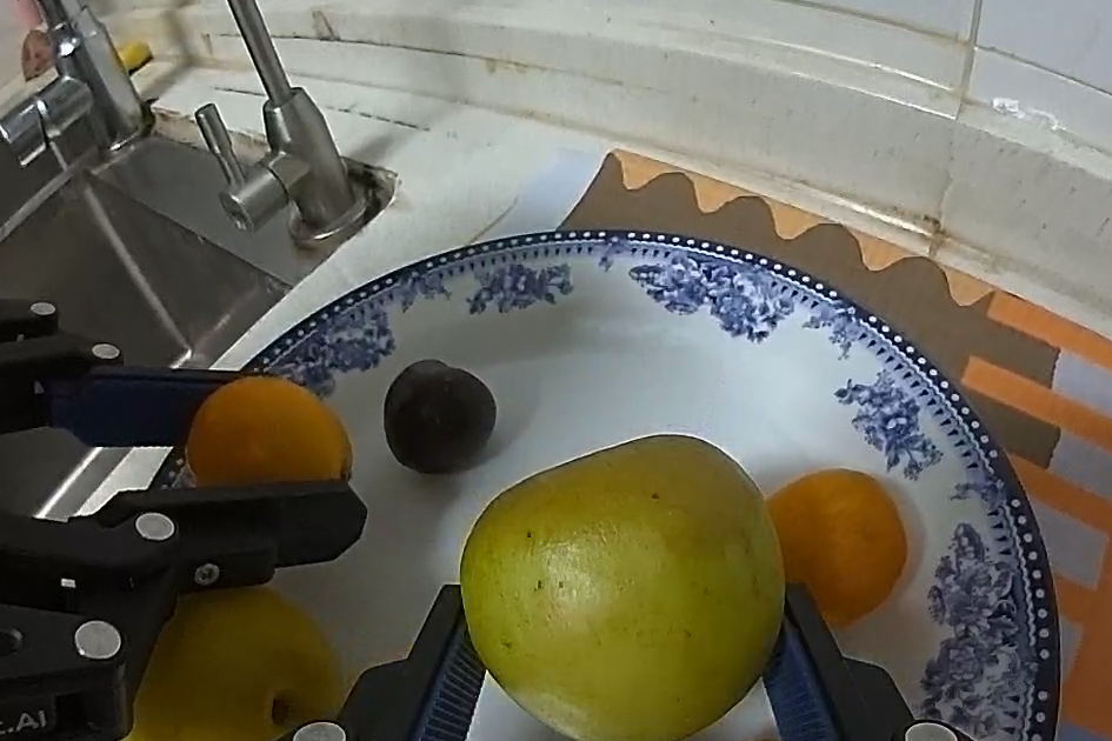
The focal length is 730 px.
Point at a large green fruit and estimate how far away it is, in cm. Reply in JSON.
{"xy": [621, 581], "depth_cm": 8.9}
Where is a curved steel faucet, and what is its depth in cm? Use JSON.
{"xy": [327, 199], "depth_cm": 26.6}
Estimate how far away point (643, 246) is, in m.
0.204
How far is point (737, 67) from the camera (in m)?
0.216
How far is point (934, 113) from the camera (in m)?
0.188
